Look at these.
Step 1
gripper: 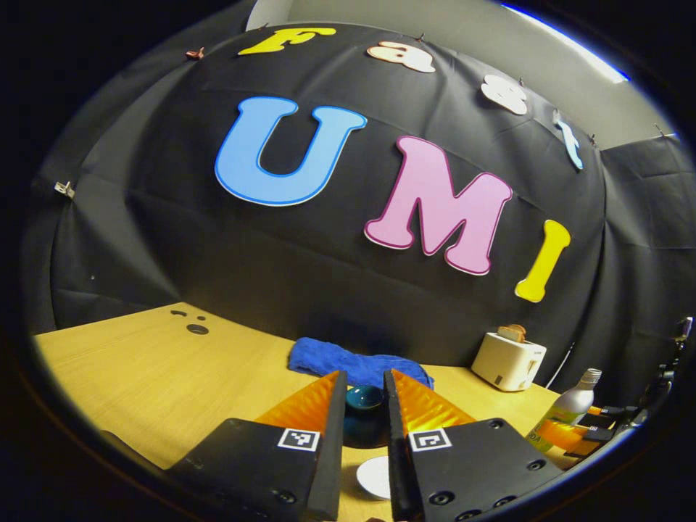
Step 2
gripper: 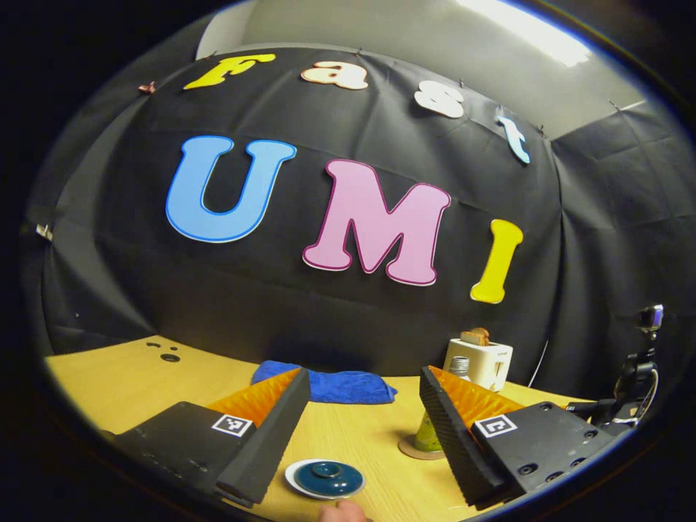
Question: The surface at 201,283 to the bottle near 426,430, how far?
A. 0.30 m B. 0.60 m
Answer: B

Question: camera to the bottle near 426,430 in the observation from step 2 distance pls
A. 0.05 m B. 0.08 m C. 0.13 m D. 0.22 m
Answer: D

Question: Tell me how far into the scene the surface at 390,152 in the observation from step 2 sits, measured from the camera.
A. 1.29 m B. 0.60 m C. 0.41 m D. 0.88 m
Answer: B

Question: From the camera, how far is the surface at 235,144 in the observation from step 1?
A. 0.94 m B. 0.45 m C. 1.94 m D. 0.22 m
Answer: B

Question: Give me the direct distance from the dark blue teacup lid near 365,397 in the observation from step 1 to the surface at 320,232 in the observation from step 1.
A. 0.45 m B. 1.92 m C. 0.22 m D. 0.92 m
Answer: A

